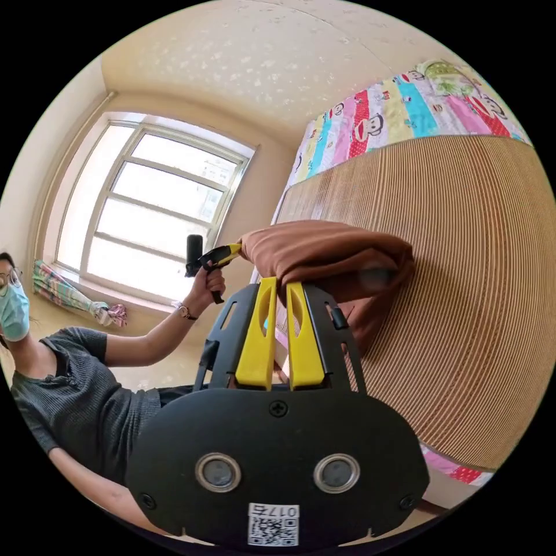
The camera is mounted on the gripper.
The direct distance between the surface at (374,322) and the surface at (230,350) works out to 14.3 inches.
The distance of the surface at (372,364) from the surface at (318,300) is about 13.7 inches.
Depth comparison of the surface at (230,350) and the surface at (369,366): the farther is the surface at (369,366).
The vector from the surface at (369,366) to the surface at (253,341) has a length of 14.9 inches.
